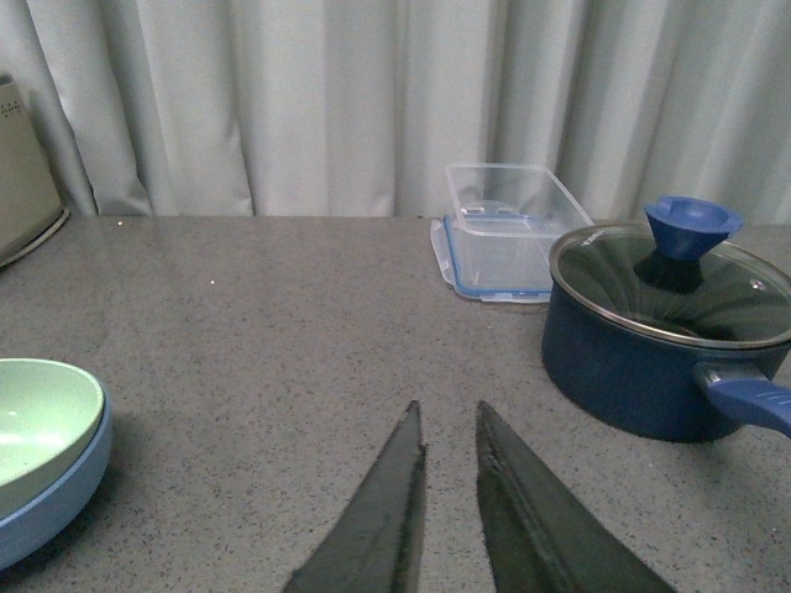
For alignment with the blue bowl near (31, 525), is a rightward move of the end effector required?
No
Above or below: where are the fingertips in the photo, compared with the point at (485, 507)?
Above
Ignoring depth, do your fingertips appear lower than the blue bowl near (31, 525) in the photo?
No
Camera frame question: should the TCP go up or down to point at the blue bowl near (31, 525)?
down
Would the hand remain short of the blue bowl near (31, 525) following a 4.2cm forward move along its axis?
Yes
